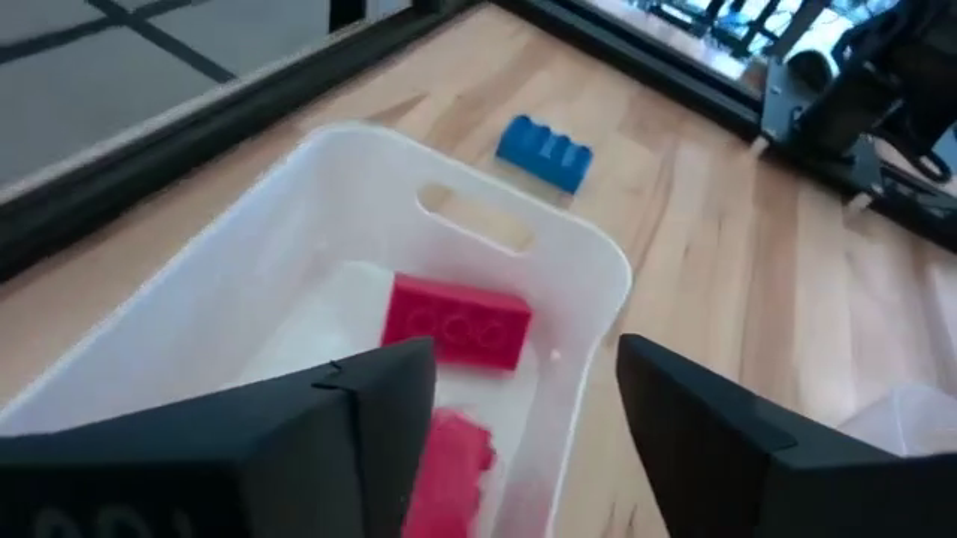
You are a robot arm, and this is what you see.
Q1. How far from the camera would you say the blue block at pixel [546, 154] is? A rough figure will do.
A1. 344 millimeters.

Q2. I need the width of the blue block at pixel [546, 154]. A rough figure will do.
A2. 37 millimeters.

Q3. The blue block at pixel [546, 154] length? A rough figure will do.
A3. 66 millimeters.

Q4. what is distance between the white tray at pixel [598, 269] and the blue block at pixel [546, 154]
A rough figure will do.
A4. 161 millimeters.

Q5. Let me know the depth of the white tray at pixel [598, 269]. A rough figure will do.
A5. 206 millimeters.

